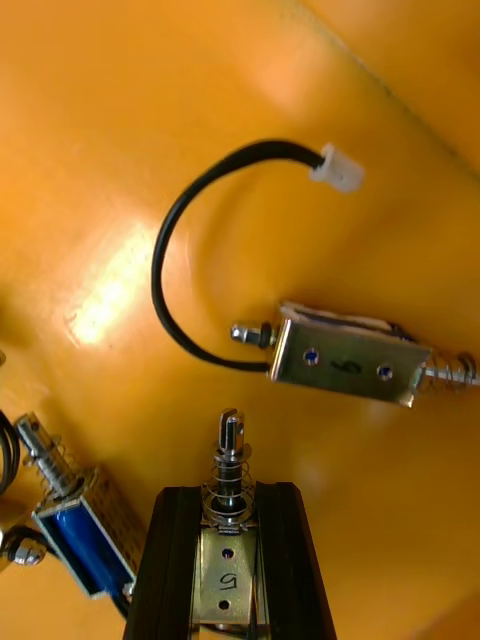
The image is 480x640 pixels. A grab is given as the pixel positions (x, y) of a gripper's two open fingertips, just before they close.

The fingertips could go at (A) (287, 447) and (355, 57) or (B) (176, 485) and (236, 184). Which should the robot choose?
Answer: A

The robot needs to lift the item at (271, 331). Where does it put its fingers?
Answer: [[155, 366], [425, 190]]

